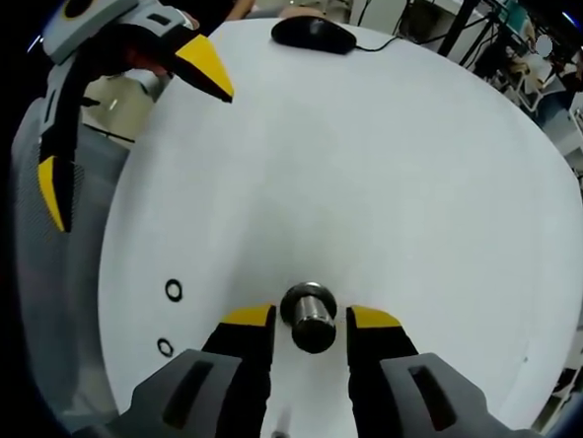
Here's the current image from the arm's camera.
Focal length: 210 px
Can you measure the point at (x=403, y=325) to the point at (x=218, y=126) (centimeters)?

23.3 centimeters

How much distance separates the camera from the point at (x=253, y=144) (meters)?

0.167 meters

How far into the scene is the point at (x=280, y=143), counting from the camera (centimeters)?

16.6 centimeters

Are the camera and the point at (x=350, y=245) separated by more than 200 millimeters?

no

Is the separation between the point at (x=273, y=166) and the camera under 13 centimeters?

no

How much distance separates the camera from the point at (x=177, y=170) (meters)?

0.167 meters

